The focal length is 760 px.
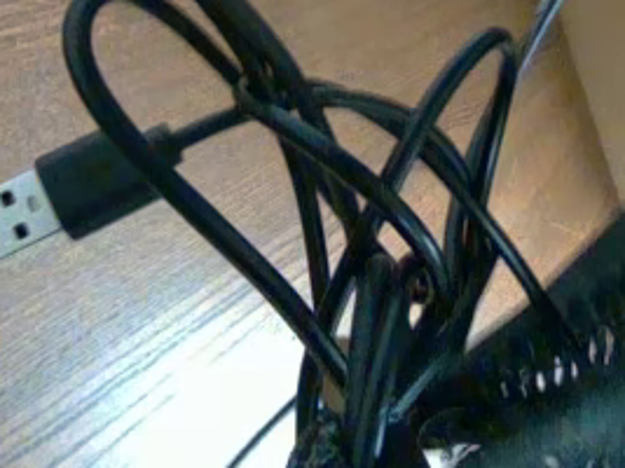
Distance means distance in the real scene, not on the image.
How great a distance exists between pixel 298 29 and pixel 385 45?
0.10 meters

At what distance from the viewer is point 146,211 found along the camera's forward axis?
14.86 inches

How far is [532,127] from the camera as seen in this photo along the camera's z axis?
0.76m

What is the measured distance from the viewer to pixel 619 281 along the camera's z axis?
0.500 feet

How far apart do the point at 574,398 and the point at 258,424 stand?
29.3 cm

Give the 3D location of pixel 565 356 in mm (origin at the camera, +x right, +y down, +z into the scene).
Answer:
(49, 24, 146)

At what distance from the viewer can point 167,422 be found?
1.207 ft

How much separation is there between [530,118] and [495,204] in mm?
147

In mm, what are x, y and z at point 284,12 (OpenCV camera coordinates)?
(-17, -141, 481)

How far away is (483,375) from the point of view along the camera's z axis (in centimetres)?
15.1

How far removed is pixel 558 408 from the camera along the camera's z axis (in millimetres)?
138

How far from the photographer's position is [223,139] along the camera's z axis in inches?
16.69

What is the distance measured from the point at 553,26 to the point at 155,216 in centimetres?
65.1

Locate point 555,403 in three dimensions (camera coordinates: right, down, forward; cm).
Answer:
(4.5, 3.1, 13.9)

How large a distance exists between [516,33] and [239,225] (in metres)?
0.47

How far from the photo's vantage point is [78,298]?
13.48 inches

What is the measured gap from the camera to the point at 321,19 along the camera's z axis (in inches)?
20.11

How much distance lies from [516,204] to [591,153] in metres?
0.24
